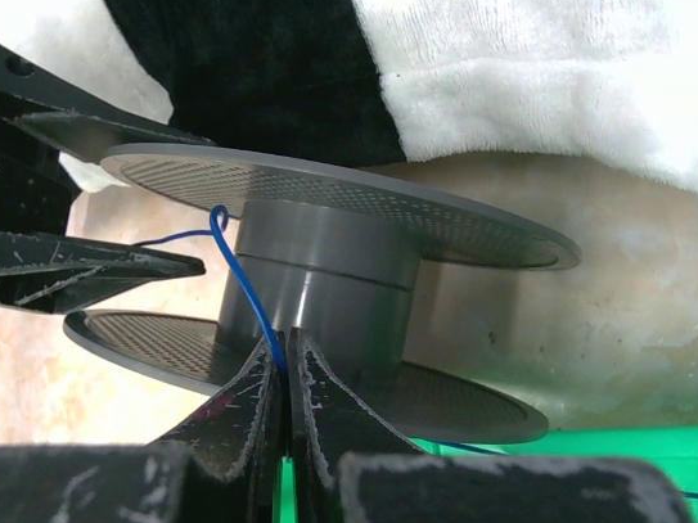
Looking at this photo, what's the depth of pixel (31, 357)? 52.1 centimetres.
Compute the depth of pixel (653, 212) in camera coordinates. 27.8 centimetres.
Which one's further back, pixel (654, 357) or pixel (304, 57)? Pixel (654, 357).
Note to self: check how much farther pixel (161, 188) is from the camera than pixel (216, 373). 6.5 centimetres.
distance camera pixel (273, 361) 11.6 centimetres.
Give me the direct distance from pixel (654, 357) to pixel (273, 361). 21.9 centimetres.
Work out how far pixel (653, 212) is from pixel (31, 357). 53.2 centimetres.
